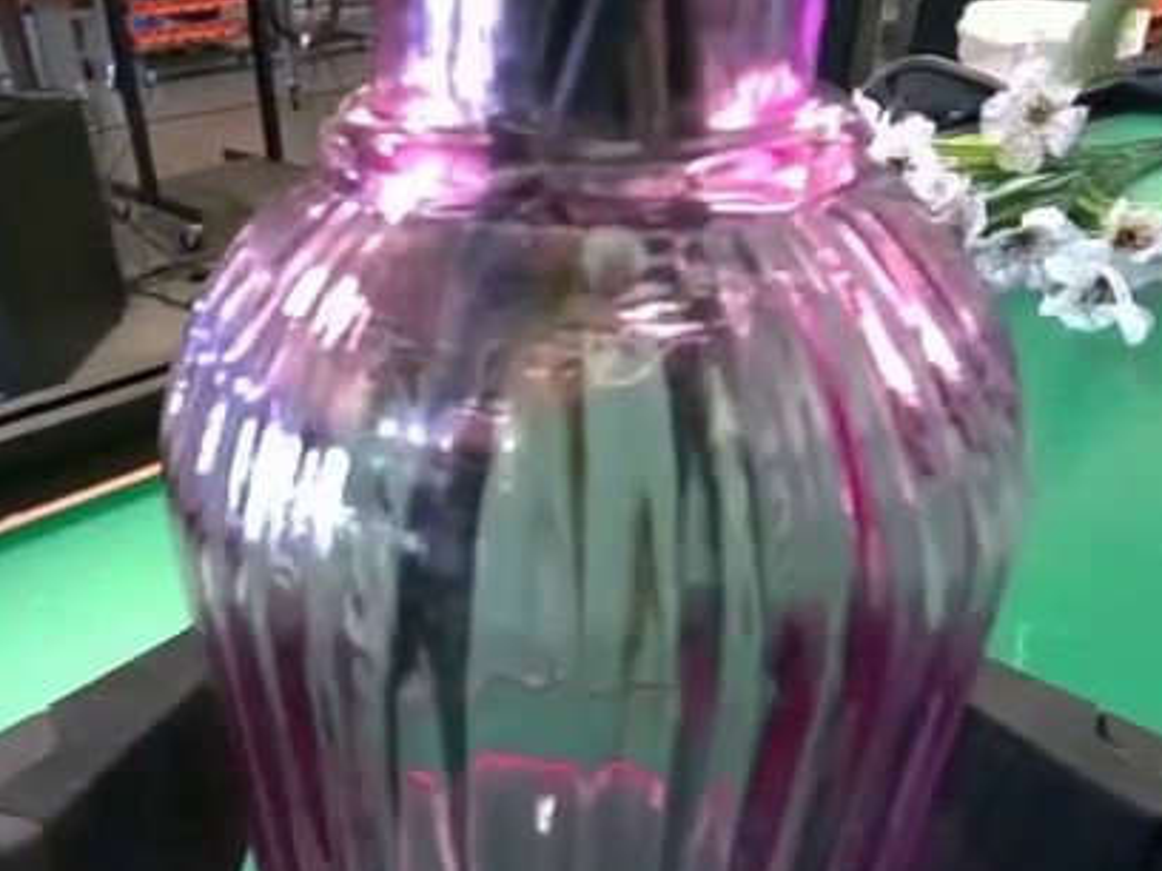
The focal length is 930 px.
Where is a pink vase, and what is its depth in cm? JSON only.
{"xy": [596, 493], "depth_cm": 5.5}
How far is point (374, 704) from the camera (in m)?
0.061
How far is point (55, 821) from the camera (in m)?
0.058
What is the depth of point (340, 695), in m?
0.062
